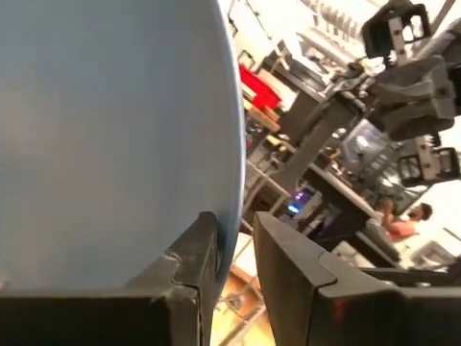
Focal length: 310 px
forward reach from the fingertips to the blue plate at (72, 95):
2.3 in.
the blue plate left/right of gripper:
Left.
